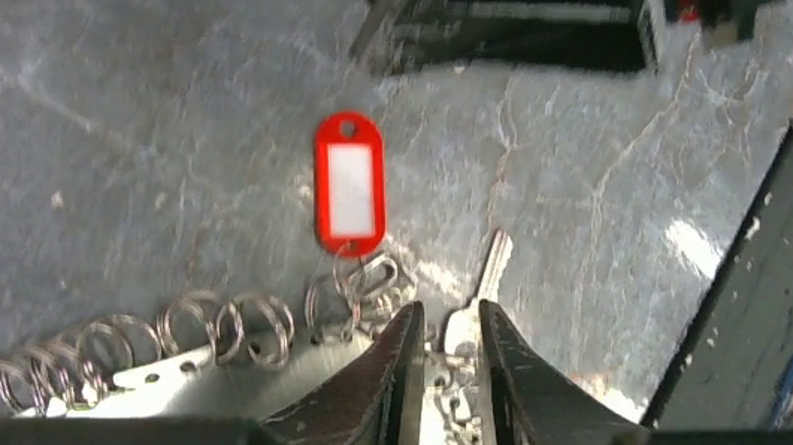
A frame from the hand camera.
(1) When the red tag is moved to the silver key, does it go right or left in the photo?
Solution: Right.
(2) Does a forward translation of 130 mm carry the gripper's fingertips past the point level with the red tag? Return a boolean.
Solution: True
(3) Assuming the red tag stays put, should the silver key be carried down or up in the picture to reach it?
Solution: Up.
